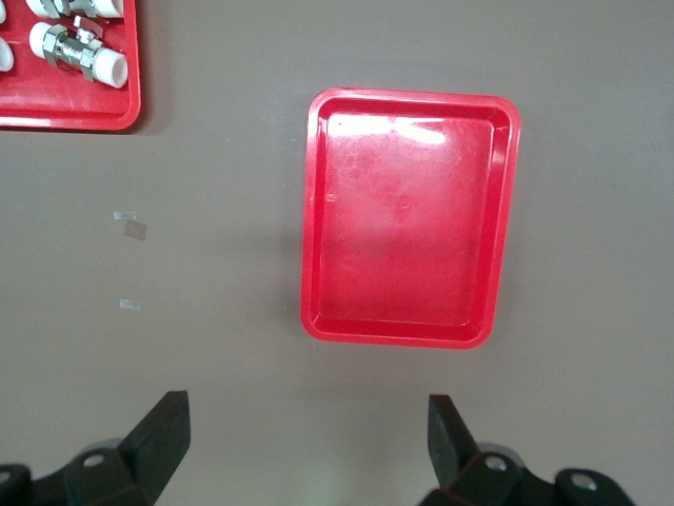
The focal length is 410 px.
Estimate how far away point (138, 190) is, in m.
0.560
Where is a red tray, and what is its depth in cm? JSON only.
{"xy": [411, 171], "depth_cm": 54.1}
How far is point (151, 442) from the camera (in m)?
0.120
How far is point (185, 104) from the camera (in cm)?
53.4
